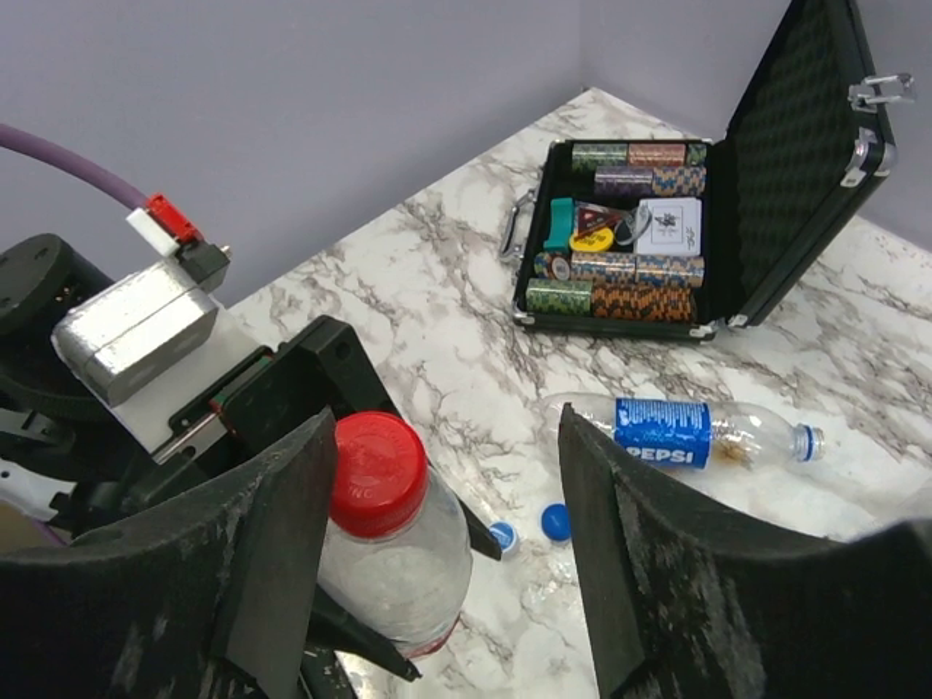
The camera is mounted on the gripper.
<question>Determine if the end effector, advanced 7 centimetres along its pointing direction, would still be short of the bottle located at (x=664, y=433). Reply YES or NO.</question>
<answer>YES</answer>
<question>Measure the gap from the fingertips to the red cap located at (x=380, y=488).</question>
<answer>Roughly 2.3 centimetres</answer>
<question>Is the blue cap located at (x=555, y=520) at a distance of less than 61 centimetres from the tips of the gripper fingers? Reply YES or NO.</question>
<answer>YES</answer>
<question>The bottle located at (x=664, y=433) right of the gripper? Reply YES or NO.</question>
<answer>YES</answer>
